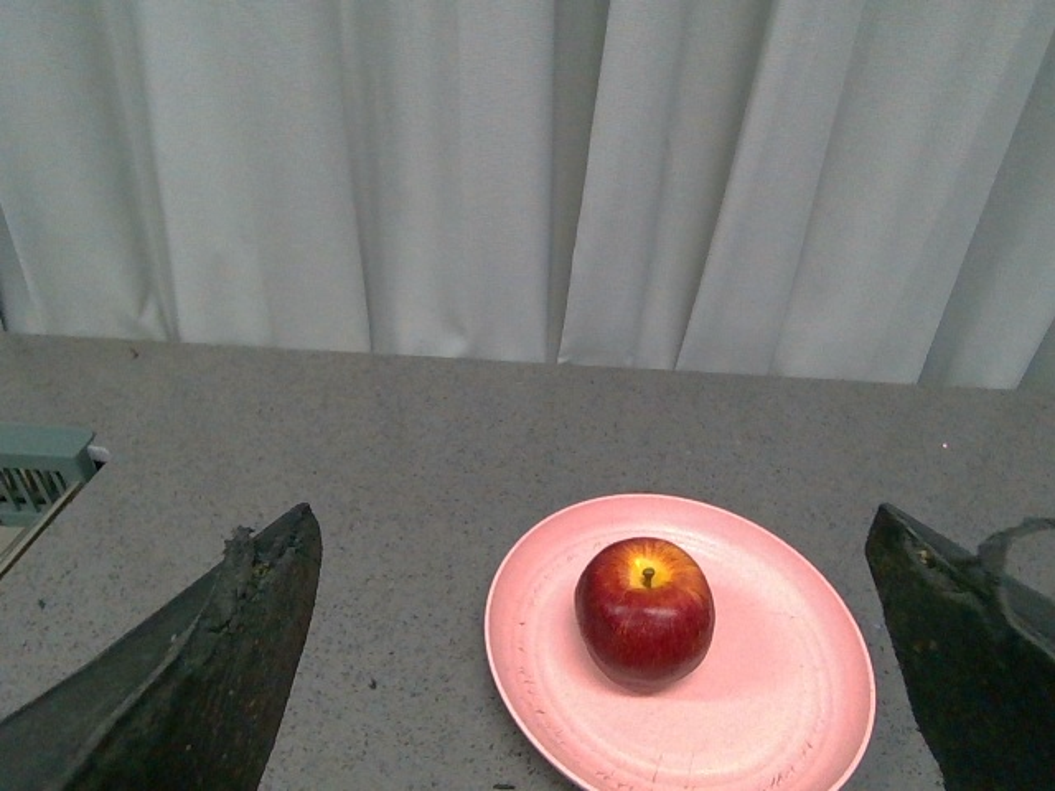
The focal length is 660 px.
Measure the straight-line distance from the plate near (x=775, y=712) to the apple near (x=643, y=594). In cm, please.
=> 11.1 centimeters
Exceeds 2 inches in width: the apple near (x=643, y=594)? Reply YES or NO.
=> YES
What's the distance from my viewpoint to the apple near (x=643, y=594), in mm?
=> 353 millimeters
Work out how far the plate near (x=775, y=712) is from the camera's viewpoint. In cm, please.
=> 37.3 centimeters
